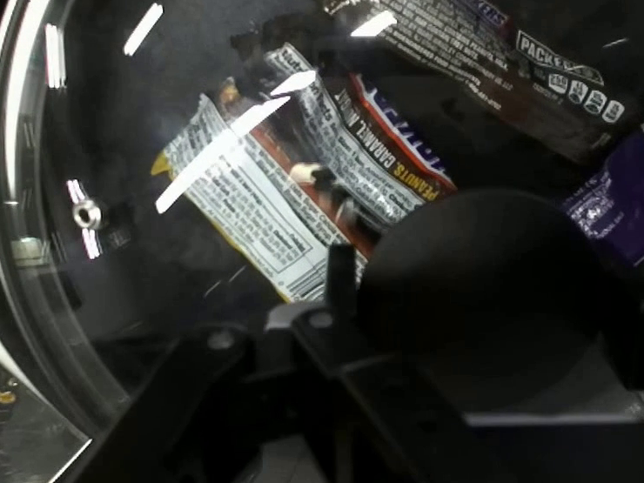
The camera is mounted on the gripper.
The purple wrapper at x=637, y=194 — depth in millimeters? 243
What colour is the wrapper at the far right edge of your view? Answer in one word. Purple
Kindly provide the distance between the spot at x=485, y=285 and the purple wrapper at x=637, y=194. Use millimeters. 134
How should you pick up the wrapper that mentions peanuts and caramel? Grip it gently so you don't crush or tear it.
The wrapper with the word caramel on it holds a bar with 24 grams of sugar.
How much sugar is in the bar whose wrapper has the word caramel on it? 24 grams
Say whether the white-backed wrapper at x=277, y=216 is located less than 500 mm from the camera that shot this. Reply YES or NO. YES
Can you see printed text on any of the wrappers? Yes, several of the wrappers have printed text on them.
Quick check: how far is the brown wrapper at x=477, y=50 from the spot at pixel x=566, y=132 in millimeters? 48
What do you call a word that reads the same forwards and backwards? A palindrome
